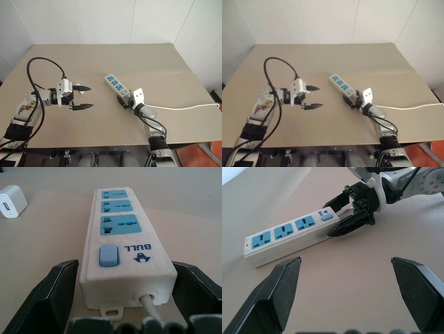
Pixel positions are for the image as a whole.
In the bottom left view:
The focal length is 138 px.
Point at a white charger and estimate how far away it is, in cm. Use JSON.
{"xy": [12, 201], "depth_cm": 20.0}
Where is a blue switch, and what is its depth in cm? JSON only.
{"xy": [108, 255], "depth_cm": 8.1}
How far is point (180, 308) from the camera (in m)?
0.079
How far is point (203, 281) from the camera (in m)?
0.065
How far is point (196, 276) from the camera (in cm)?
6.8
